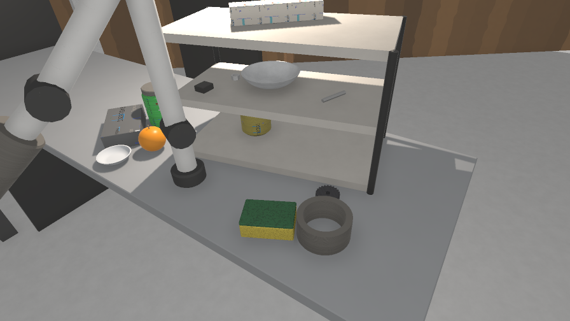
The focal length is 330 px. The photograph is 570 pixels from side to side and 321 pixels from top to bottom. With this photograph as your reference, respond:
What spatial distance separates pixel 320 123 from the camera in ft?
2.071

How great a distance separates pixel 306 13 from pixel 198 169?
398mm

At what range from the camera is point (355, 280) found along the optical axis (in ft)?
1.714

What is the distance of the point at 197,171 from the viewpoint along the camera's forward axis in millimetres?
707

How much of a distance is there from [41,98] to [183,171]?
29.4cm

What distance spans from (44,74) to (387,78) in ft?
1.699

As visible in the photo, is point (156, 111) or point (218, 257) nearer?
point (156, 111)

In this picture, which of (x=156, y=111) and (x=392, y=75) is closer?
(x=392, y=75)

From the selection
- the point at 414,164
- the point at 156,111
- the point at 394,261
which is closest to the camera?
the point at 394,261

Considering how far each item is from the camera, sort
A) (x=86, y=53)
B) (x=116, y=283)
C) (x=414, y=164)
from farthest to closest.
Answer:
(x=116, y=283) > (x=414, y=164) > (x=86, y=53)

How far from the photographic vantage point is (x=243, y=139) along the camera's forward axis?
836 millimetres

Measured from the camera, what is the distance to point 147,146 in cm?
80.1

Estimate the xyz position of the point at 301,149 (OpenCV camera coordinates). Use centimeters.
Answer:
(4.1, -2.5, 78.9)

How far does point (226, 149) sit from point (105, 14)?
0.390m

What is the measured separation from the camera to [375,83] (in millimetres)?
752

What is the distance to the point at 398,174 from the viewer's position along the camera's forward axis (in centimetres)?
73.2

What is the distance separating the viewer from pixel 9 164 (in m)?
0.488

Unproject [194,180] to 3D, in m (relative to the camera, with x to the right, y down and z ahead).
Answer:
(-0.197, 0.043, 0.706)

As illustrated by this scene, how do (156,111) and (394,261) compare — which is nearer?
(394,261)

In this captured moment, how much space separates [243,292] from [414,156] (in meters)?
1.054

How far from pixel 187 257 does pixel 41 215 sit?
88.7 cm

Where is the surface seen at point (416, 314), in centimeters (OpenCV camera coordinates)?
(19.1, 22.5, 47.5)

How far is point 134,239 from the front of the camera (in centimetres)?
175.1
